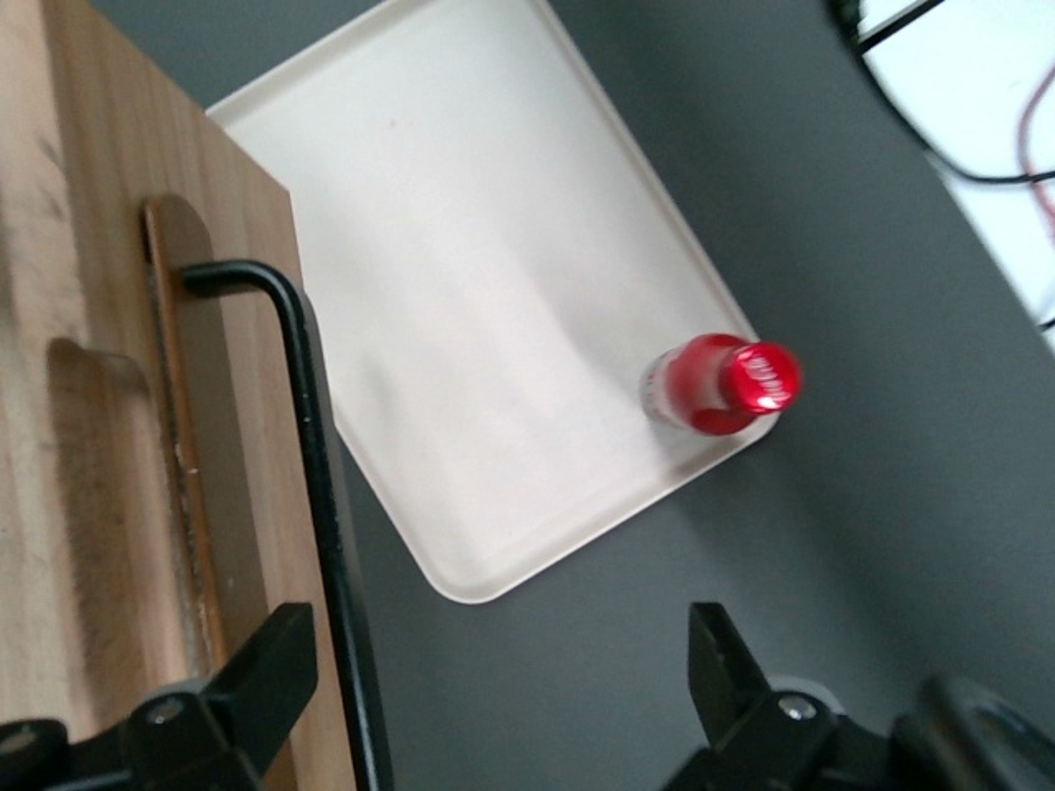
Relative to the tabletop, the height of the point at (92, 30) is 288 mm.
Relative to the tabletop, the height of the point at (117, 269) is 295 mm.
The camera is 436 mm above the tabletop.
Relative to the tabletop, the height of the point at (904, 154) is 0 mm.
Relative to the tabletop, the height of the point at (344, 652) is 270 mm.
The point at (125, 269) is 292 mm above the tabletop.
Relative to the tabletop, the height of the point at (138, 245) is 286 mm.
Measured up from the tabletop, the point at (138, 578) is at 301 mm.
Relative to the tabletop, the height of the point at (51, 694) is 317 mm.
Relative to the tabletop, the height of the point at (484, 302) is 0 mm.
